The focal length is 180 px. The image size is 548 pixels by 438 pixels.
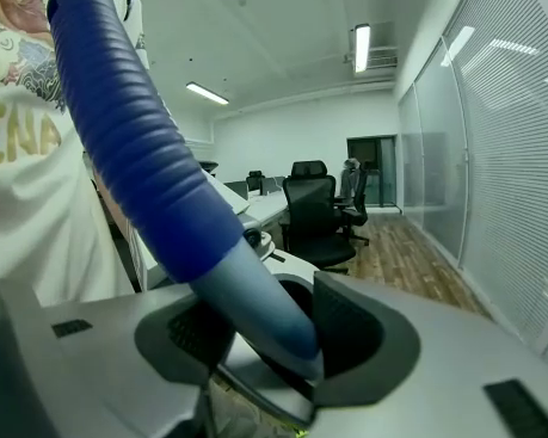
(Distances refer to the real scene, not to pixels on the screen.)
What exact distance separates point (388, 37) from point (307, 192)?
350.0 cm

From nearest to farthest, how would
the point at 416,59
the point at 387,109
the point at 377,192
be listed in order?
the point at 416,59 → the point at 387,109 → the point at 377,192

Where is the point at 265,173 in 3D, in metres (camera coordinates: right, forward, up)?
(-0.218, 4.548, 1.167)

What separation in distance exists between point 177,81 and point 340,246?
4491 mm

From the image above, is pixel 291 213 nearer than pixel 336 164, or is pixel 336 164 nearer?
pixel 291 213

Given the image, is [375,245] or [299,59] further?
[299,59]

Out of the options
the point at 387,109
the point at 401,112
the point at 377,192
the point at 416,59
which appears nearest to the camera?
the point at 416,59

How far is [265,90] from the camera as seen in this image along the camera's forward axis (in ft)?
12.307

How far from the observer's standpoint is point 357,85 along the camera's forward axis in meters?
2.944

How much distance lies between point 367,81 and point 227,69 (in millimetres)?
3017

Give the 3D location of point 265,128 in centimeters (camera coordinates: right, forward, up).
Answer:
(-21.6, 418.9, 229.3)

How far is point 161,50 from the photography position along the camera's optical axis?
197.9 centimetres

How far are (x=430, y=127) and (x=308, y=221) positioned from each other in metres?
2.085

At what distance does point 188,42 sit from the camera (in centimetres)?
193.5

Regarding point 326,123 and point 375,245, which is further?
point 326,123

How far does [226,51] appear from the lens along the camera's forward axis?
7.631 ft

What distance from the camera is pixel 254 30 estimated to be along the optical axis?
191.3cm

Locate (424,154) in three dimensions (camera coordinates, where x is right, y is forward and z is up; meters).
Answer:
(2.214, 2.067, 0.853)

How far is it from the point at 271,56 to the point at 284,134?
5.985 ft

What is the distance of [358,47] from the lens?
1.641 m

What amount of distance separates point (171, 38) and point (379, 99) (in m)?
4.269

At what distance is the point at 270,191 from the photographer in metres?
2.571

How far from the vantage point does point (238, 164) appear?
186.39 inches
